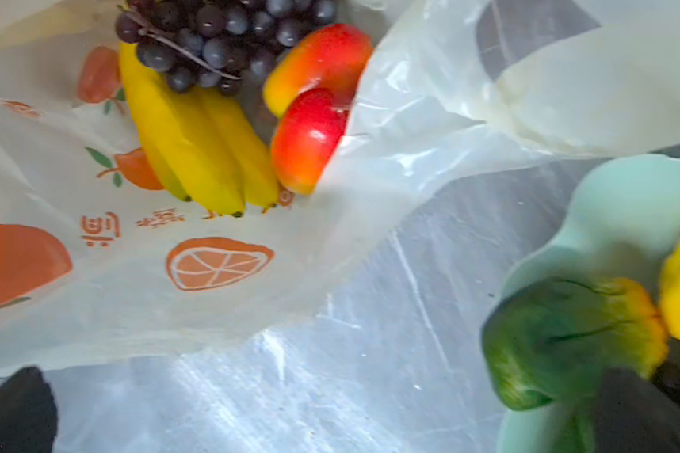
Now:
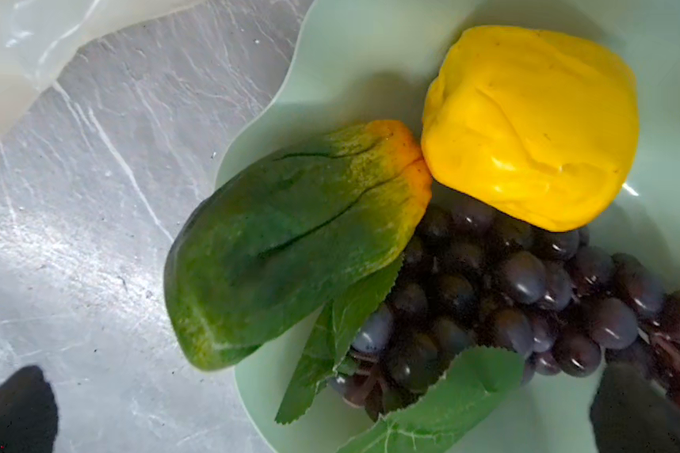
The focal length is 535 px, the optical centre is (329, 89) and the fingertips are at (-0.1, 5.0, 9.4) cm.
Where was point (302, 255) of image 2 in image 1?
[577, 348]
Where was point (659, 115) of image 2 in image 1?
out of view
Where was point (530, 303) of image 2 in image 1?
out of view
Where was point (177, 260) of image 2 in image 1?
[497, 323]
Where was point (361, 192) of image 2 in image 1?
[615, 322]
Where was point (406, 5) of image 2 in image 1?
[651, 194]
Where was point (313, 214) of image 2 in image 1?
[583, 324]
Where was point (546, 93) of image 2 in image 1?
out of view
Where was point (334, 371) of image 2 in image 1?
out of view
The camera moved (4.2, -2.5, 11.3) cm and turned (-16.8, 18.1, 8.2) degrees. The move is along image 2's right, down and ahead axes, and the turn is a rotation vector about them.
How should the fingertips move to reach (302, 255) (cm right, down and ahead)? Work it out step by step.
In image 1: (577, 348)
Lens distortion: small, but non-square pixels can throw off triangulation
Depth ≈ 15.4 cm
Right of the camera ≈ -0.8 cm
Down from the camera ≈ 4.5 cm
From the fingertips = (right, down, depth) - fingertips = (-0.8, 4.5, 15.4) - (-0.1, 5.0, 9.4) = (-0.7, -0.5, 6.0) cm
Would closing now pinch that exact spot? no
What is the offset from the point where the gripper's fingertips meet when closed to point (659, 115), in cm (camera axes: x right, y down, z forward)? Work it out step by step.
In image 1: out of view, so can't triangulate
Depth ≈ 22.6 cm
Right of the camera = (x - centre x) * depth / focal length = (659 - 329) * 22.6 / 535 = 13.9 cm
Down from the camera = (y - centre y) * depth / focal length = (115 - 89) * 22.6 / 535 = 1.1 cm
From the fingertips = (right, down, depth) - fingertips = (13.9, 1.1, 22.6) - (-0.1, 5.0, 9.4) = (14.0, -3.9, 13.2) cm
Would closing now pinch that exact spot? no
